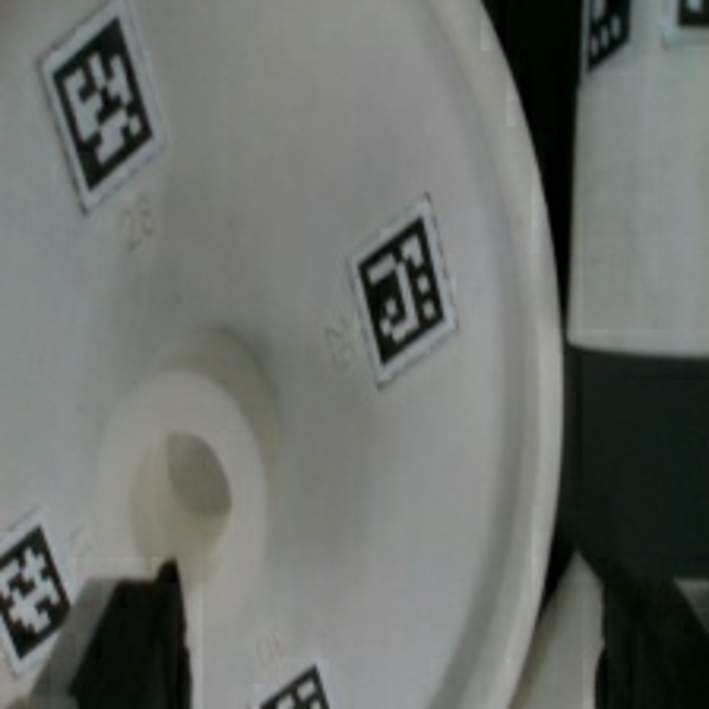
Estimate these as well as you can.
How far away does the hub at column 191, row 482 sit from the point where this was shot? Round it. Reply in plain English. Seen from the camera, the hub at column 191, row 482 lies at a depth of 15 cm.
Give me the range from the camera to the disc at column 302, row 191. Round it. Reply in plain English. From where the picture was taken, the disc at column 302, row 191 is about 13 cm away.
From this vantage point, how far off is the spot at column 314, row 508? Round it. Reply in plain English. The spot at column 314, row 508 lies at roughly 15 cm from the camera.
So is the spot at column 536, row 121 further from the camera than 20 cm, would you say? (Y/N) N
